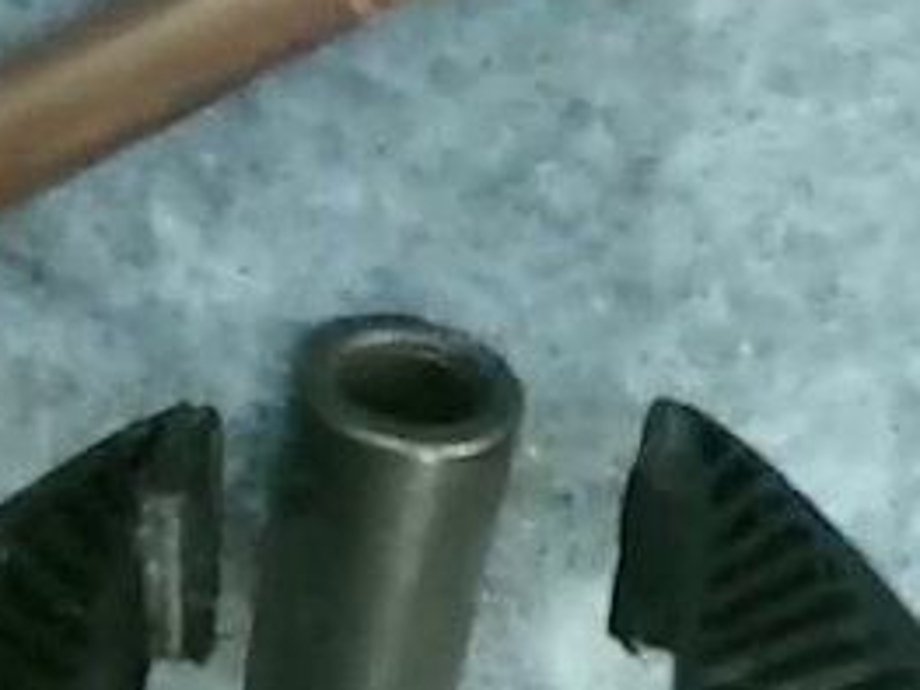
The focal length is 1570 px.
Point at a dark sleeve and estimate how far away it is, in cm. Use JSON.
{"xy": [386, 544], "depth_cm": 11.2}
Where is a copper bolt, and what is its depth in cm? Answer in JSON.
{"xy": [208, 29], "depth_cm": 10.5}
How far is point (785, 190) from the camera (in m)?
0.119
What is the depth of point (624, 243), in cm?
12.1
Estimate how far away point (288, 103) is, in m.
0.116
